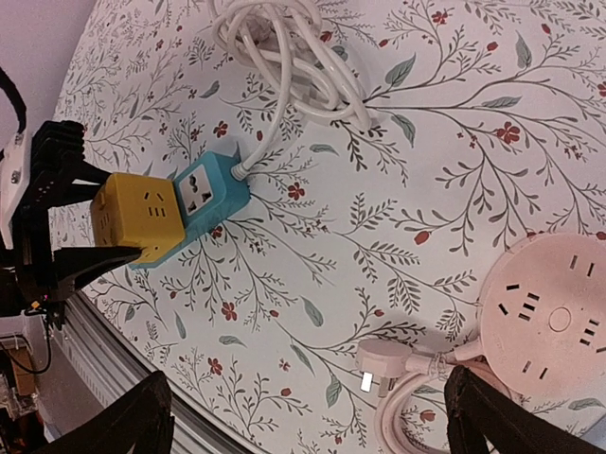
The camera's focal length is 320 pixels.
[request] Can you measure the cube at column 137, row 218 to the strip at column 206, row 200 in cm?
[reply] ~5.8 cm
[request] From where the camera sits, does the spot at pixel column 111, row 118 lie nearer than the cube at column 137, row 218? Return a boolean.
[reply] false
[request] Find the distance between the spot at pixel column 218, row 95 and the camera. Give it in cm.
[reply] ~29.5 cm
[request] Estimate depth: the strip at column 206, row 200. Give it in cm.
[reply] ~25.1 cm
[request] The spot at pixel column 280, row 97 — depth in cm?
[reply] ~23.1 cm
